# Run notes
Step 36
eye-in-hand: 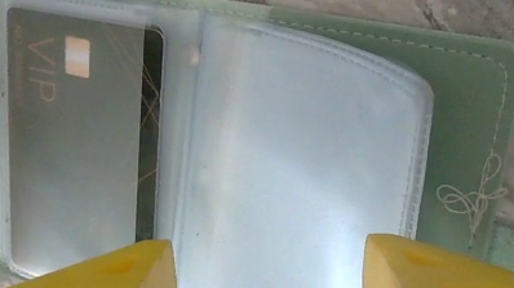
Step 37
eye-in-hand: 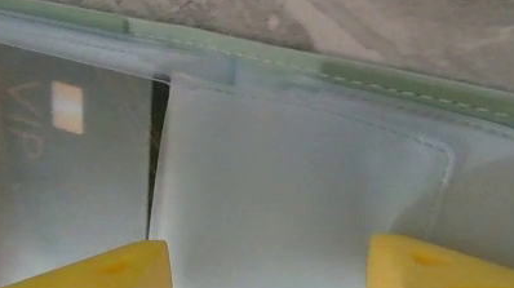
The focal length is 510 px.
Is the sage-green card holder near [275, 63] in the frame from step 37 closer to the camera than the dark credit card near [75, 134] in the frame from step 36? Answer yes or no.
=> yes
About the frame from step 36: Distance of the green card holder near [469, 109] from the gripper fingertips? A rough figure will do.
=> about 6 centimetres
